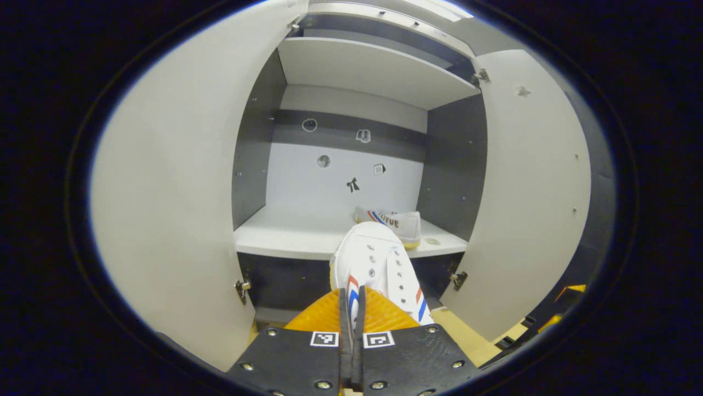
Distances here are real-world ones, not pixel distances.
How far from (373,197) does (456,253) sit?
0.315 m

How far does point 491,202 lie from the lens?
28.2cm

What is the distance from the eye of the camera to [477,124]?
316mm

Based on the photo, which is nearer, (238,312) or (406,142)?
(238,312)

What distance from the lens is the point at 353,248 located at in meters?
0.161

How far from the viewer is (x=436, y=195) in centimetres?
48.7

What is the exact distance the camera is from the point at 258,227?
0.320 meters

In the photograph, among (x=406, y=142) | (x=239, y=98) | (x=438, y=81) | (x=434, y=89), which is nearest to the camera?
(x=239, y=98)

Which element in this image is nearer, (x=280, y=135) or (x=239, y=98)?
(x=239, y=98)

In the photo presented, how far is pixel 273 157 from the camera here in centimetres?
45.9

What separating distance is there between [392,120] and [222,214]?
543mm

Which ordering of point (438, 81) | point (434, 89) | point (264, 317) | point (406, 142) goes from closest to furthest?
1. point (264, 317)
2. point (438, 81)
3. point (434, 89)
4. point (406, 142)

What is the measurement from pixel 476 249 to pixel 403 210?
311mm

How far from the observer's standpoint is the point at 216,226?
0.589 feet

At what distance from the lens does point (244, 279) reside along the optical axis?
0.253 meters

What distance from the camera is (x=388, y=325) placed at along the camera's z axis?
7.4 centimetres

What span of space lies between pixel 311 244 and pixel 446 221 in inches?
14.21

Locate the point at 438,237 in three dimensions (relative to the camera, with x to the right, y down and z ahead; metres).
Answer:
(0.208, 0.100, 0.374)

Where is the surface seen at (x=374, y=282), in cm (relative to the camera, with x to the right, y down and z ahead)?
(2.1, 8.3, 14.0)

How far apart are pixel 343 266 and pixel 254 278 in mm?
326

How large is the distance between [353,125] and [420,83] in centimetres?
25.2

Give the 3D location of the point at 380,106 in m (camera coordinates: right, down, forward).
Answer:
(0.098, -0.345, 0.489)
